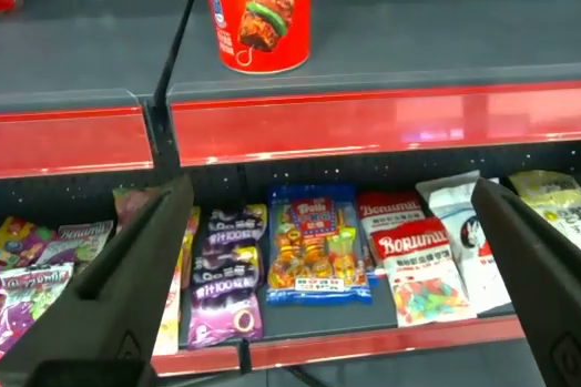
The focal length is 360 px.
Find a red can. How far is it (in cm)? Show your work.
Location: (262, 27)
Opposite edges: (217, 37), (309, 37)
Size in the image = 309 - 217 = 92 px
Actual size ≈ 6.7 cm
Depth = focal length * actual size / size in the image = 360 * 6.7 / 92 = 26.2 cm
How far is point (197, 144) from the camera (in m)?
0.27
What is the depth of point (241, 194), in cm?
70.0
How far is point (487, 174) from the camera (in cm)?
74.8
